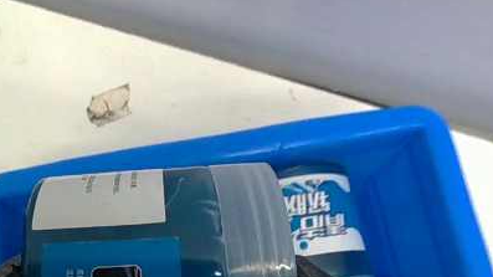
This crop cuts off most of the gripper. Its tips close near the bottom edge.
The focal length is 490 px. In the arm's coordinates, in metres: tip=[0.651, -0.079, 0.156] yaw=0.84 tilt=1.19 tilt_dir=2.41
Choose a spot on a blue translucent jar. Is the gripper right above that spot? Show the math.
Blue translucent jar: pixel (168, 272)
Where the gripper would land: (164, 264)
Error right in the picture ≈ 0.004 m
Error up in the picture ≈ -0.010 m
Picture right, in the arm's axes = (cos(yaw), sin(yaw)) = (cos(0.84), sin(0.84)) = (0.667, 0.745)
Picture up, in the arm's axes = (-sin(yaw), cos(yaw)) = (-0.745, 0.667)
Move = error right * picture right + error up * picture up = 0.004 * (0.667, 0.745) + (-0.010) * (-0.745, 0.667) = (0.010, -0.004) m
Target = tip + move = (0.651, -0.079) + (0.010, -0.004) = (0.661, -0.083) m
Distance to move = sqrt(0.010^2 + (-0.004)^2) = 0.011 m
Lined up (within 0.02 m)? 0.011 < 0.02, so yes
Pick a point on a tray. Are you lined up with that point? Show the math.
Tray: pixel (415, 206)
Where the gripper would land: (164, 264)
Error right in the picture ≈ 0.104 m
Error up in the picture ≈ 0.034 m
Picture right, in the arm's axes = (cos(yaw), sin(yaw)) = (cos(0.84), sin(0.84)) = (0.667, 0.745)
Picture up, in the arm's axes = (-sin(yaw), cos(yaw)) = (-0.745, 0.667)
Move = error right * picture right + error up * picture up = 0.104 * (0.667, 0.745) + 0.034 * (-0.745, 0.667) = (0.044, 0.100) m
Target = tip + move = (0.651, -0.079) + (0.044, 0.100) = (0.695, 0.021) m
Distance to move = sqrt(0.044^2 + 0.100^2) = 0.109 m
Lined up (within 0.02 m)? 0.109 >= 0.02, so no
